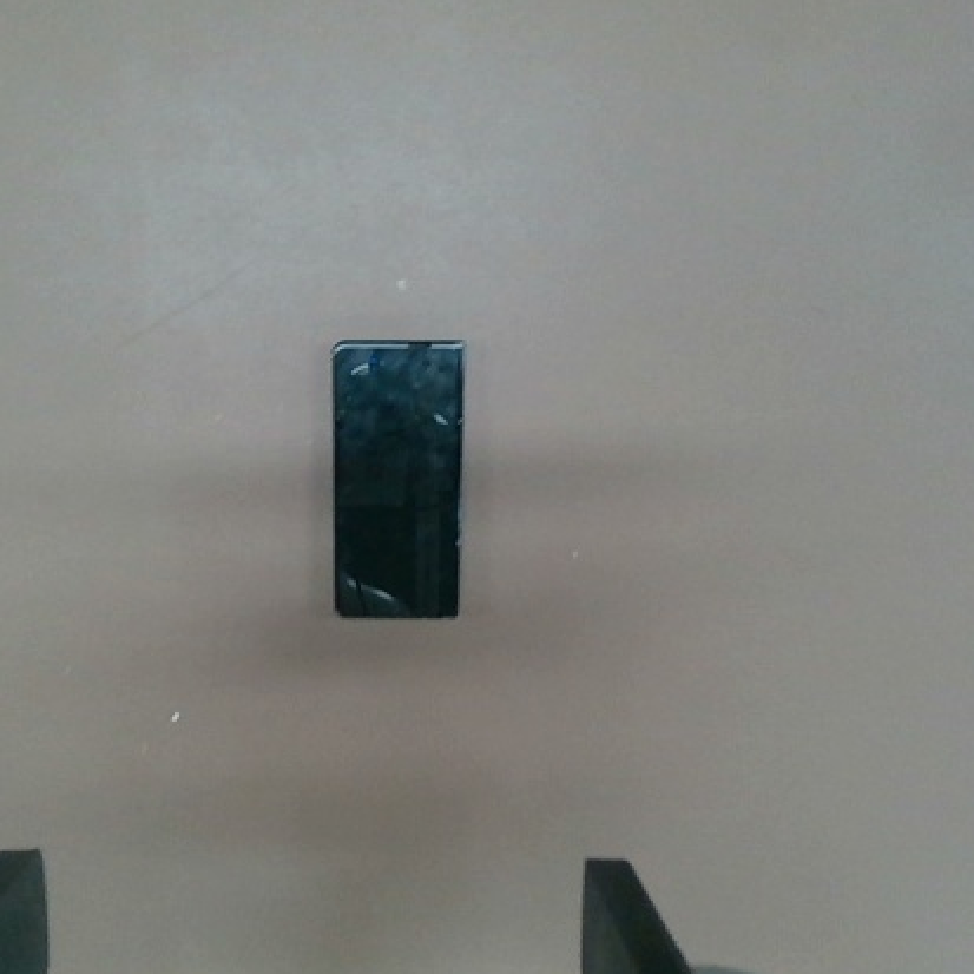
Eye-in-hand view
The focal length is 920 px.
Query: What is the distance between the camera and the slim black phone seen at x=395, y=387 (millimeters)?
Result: The camera is 498 mm from the slim black phone seen at x=395, y=387.
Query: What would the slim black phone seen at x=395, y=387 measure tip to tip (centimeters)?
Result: 15.5 cm, roughly.
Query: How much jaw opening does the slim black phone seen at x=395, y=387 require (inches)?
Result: Roughly 2.7 in.
